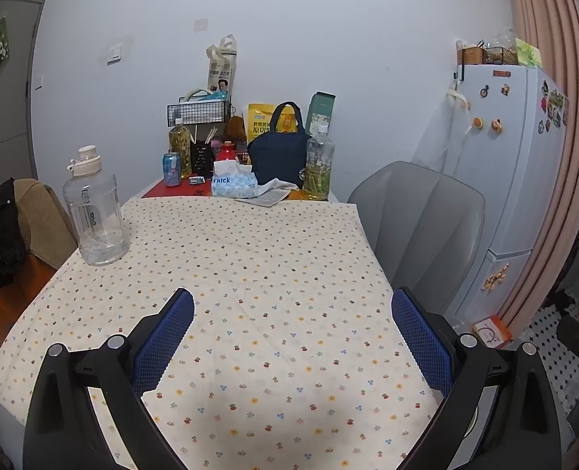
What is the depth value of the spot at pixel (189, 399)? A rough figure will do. 9 inches
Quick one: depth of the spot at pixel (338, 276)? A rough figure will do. 18 inches
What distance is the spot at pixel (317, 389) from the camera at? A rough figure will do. 10 inches
